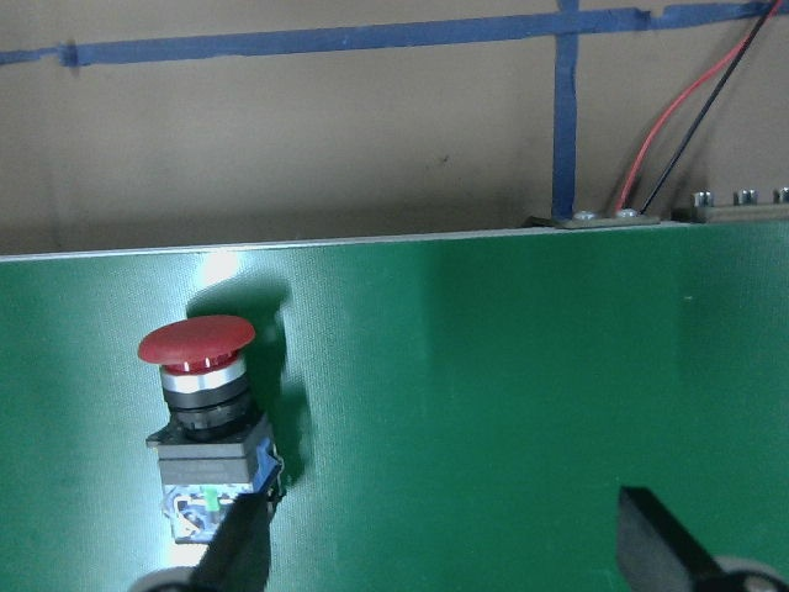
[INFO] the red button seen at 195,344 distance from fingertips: 9.7 cm
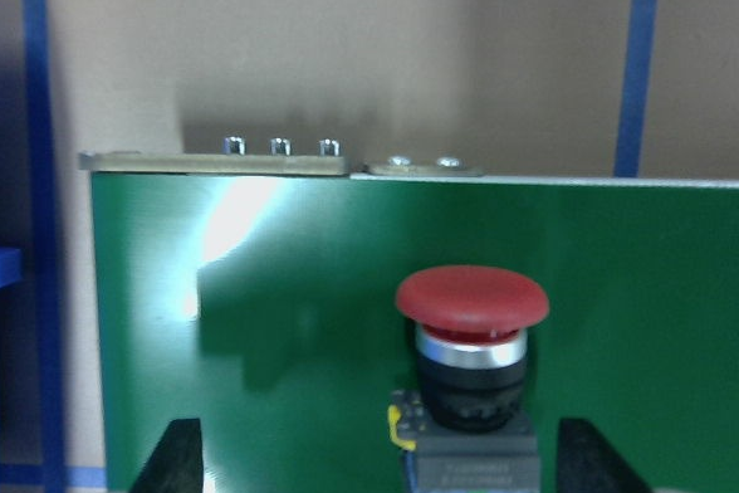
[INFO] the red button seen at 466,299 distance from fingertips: 4.3 cm
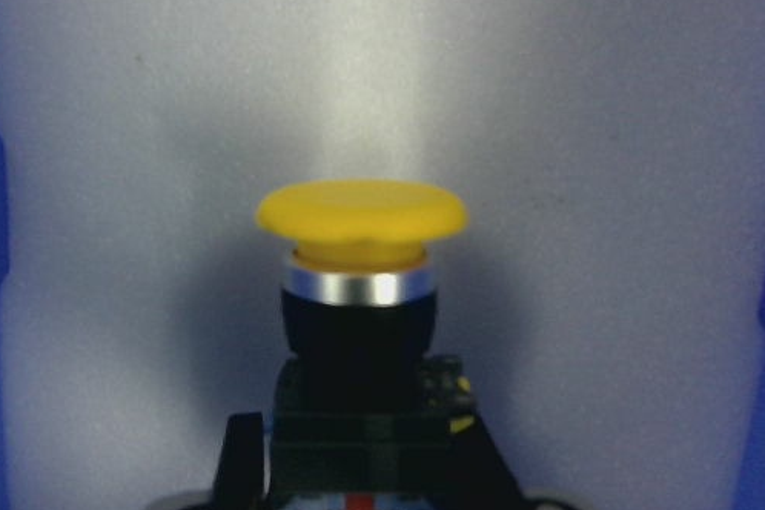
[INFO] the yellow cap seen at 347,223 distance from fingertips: 5.8 cm
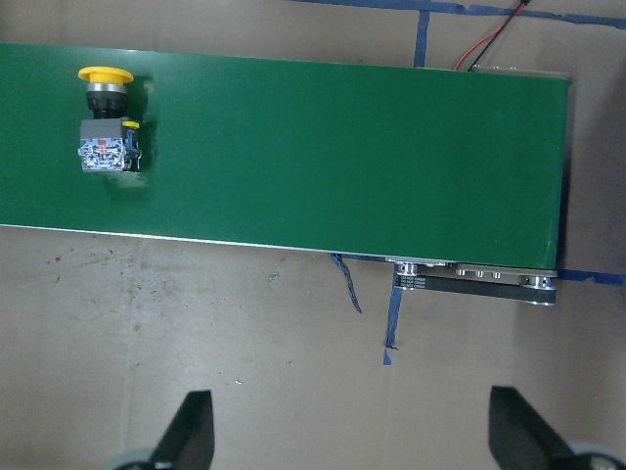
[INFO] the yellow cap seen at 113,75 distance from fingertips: 31.6 cm
